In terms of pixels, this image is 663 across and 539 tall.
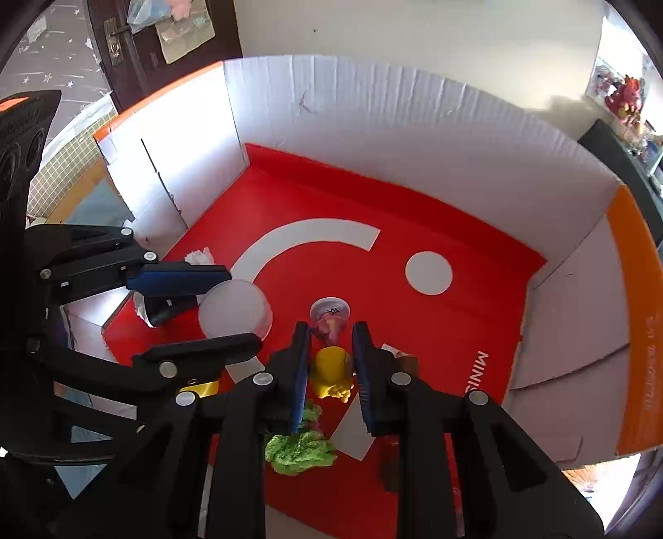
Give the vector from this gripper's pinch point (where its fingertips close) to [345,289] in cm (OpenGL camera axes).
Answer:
(0.9, 2.2, -2.9)

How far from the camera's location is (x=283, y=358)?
0.304 feet

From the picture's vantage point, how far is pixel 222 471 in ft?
0.133

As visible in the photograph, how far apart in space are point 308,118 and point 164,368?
0.557 ft

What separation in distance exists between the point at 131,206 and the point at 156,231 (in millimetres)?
34

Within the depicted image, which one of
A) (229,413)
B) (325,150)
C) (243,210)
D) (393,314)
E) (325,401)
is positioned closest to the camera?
(229,413)

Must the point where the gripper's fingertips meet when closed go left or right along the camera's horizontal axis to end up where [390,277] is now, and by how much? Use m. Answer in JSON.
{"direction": "right", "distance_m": 0.038}

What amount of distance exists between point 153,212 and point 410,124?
18.6 centimetres

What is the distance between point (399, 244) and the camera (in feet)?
0.566

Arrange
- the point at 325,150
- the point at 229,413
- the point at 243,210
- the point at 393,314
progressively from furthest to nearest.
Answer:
the point at 243,210
the point at 325,150
the point at 393,314
the point at 229,413

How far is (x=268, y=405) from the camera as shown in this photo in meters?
0.070

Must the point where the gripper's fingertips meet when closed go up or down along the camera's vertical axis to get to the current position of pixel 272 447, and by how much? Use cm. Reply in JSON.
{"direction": "down", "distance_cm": 4.2}

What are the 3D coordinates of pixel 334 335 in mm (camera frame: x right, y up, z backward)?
(2, -32, -114)

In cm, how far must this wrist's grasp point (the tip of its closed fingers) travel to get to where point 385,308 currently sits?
4.0

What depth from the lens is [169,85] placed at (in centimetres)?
11.3

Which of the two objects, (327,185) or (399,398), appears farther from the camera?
(327,185)

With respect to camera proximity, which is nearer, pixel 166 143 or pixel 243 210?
pixel 166 143

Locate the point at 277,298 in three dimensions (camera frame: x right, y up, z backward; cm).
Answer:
(-3.3, -2.1, -15.6)

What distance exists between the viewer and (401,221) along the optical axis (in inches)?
7.02

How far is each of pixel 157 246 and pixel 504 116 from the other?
0.248m

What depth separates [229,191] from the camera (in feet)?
0.683

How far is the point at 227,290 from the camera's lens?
0.132 metres

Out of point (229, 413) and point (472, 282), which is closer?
point (229, 413)

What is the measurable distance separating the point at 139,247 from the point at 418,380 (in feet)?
0.481

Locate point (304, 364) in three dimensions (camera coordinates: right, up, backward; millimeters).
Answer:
(-10, -38, -93)

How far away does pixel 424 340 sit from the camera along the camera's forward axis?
5.43 inches

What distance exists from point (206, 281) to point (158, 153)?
0.327 ft
